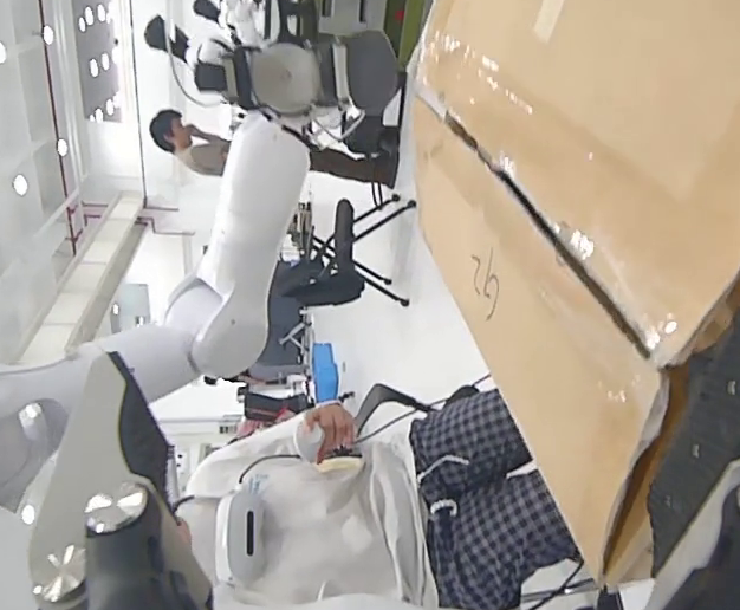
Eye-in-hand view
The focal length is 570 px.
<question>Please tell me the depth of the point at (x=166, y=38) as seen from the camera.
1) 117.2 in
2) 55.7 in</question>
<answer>1</answer>
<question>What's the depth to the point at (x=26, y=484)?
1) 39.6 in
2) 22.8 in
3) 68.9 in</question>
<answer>2</answer>
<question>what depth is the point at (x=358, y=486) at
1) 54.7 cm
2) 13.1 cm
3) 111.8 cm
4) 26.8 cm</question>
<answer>3</answer>
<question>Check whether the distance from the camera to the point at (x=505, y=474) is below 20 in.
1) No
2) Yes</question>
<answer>1</answer>
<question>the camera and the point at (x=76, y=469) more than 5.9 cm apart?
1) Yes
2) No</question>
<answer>1</answer>
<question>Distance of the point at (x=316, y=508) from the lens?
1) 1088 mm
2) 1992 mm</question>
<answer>1</answer>
